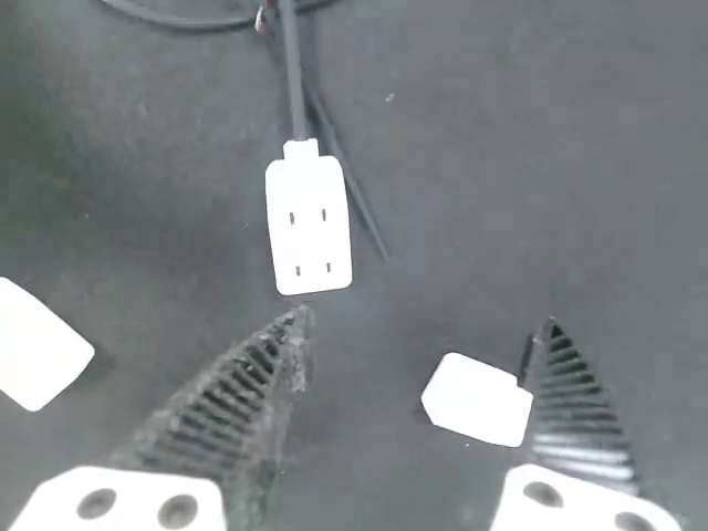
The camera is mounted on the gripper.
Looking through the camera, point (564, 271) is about 23 cm away.
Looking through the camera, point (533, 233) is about 22 cm away.
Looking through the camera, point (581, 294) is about 23 cm away.
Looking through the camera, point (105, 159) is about 19 cm away.
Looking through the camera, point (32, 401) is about 22 cm away.
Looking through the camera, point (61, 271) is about 20 cm away.
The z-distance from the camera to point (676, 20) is 20 cm.
